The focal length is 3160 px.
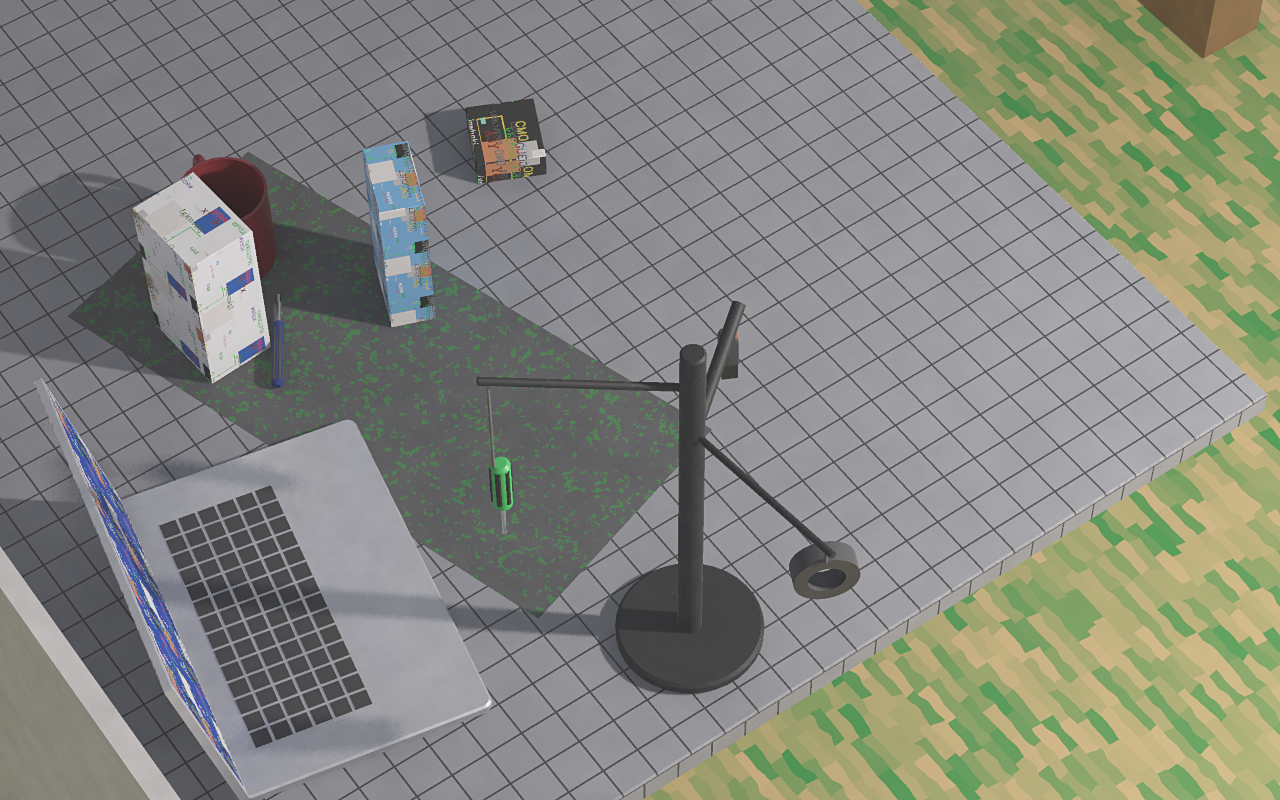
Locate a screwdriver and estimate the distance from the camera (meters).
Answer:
(278,348), 3.074 meters

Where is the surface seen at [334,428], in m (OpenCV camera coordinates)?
(-0.292, 0.027, 3.016)

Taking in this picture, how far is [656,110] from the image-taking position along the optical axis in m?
3.274

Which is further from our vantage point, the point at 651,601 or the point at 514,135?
the point at 514,135

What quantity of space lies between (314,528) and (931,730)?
120.2cm

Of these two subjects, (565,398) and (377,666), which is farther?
(565,398)

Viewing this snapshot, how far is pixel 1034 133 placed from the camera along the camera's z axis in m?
4.495

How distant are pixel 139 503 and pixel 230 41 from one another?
605mm

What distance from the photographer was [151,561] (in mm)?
2926

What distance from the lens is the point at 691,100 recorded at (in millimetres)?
3282

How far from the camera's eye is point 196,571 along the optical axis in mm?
2917

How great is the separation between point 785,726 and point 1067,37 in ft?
4.087

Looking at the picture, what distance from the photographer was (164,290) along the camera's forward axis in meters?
3.024

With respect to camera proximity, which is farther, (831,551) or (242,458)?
(242,458)

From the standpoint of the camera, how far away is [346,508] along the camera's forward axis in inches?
116.54

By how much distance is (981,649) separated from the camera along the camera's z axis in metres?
3.976

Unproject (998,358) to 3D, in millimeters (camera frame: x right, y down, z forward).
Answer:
(349, -40, 3077)

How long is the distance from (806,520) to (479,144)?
0.549 meters
